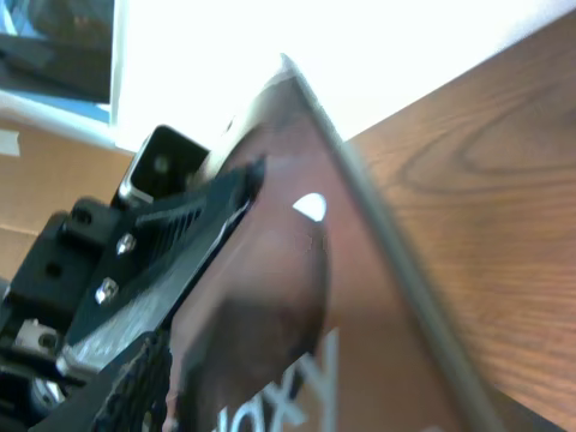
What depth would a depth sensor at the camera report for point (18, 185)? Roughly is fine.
730mm.

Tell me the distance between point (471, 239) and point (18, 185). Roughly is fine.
792mm.

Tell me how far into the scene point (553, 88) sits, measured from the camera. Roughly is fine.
336mm.

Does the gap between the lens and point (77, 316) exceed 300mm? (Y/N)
N.

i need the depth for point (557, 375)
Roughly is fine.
282mm.

